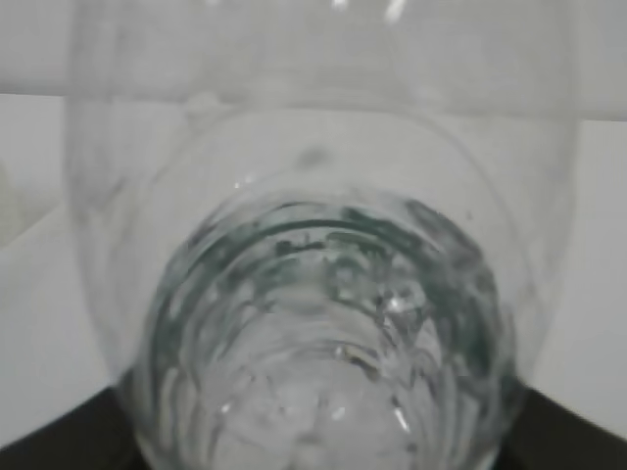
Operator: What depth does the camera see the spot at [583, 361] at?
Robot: ~10.0 in
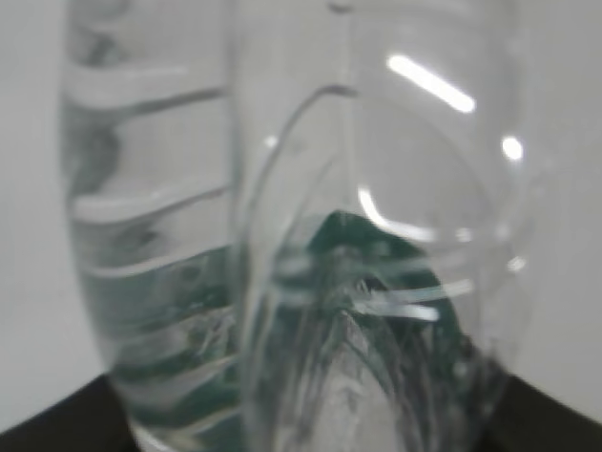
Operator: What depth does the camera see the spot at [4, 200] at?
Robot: ~12.8 in
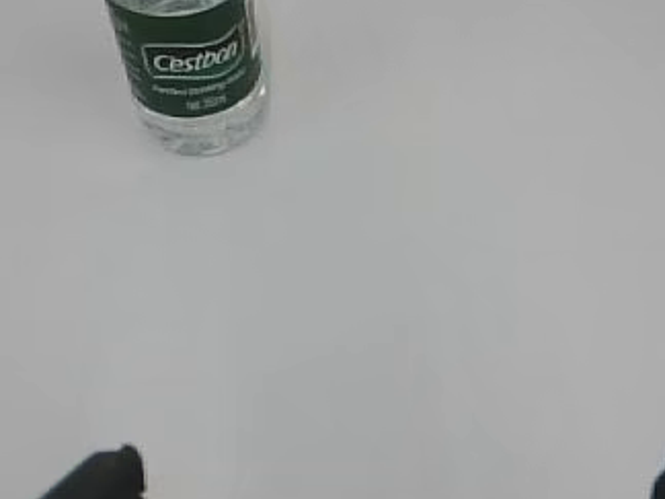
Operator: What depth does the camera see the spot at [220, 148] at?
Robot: ~17.5 in
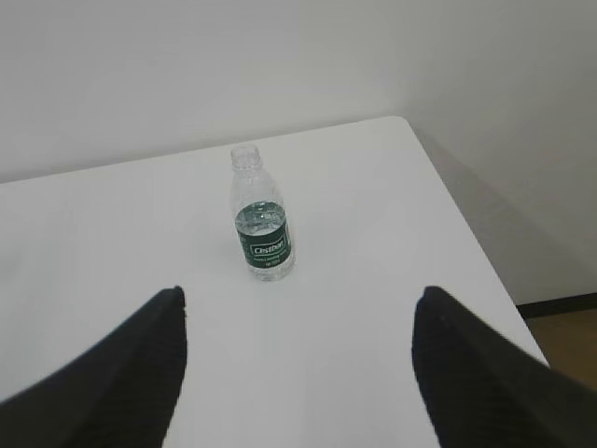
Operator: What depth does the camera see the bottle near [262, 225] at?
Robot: ~19.3 in
